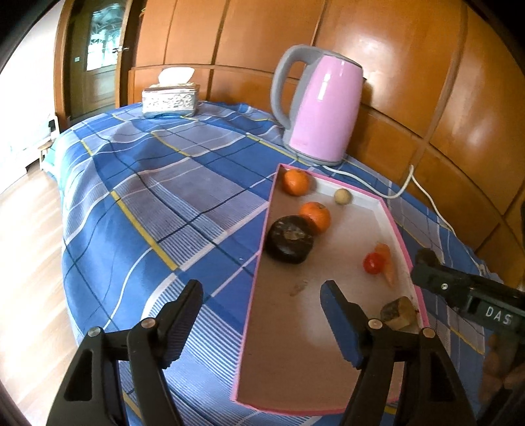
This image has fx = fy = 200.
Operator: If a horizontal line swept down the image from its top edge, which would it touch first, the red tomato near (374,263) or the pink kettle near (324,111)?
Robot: the pink kettle
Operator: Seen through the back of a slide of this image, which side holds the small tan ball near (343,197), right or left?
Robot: left
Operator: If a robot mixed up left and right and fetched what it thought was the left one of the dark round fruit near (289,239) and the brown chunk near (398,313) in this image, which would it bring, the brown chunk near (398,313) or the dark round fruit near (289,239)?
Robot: the brown chunk
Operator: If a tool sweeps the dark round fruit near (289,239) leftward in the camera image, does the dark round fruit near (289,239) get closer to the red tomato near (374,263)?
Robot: no
